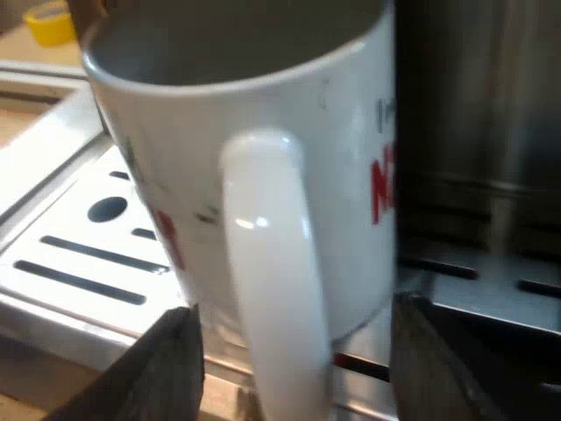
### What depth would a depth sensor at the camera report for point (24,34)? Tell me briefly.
Looking through the camera, point (24,34) is about 0.597 metres away.

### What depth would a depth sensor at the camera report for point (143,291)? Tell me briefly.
Looking through the camera, point (143,291) is about 0.206 metres away.

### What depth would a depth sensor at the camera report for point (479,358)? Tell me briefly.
Looking through the camera, point (479,358) is about 0.089 metres away.

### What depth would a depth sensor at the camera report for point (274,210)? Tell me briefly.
Looking through the camera, point (274,210) is about 0.109 metres away.

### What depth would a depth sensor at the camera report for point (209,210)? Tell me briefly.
Looking through the camera, point (209,210) is about 0.139 metres away.

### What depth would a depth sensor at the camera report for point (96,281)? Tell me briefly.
Looking through the camera, point (96,281) is about 0.214 metres away.

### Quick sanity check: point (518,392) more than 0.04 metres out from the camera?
yep

